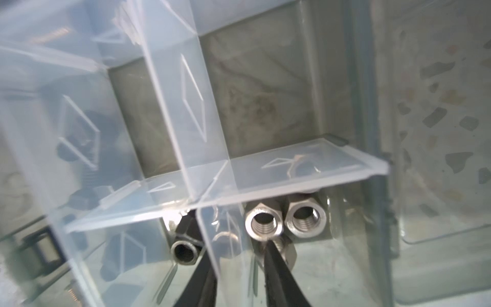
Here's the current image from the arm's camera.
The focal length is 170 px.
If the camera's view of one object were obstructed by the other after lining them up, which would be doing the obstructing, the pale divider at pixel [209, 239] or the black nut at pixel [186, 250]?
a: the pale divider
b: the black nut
a
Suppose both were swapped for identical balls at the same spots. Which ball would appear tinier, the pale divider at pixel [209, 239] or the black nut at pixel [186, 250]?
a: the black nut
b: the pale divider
a
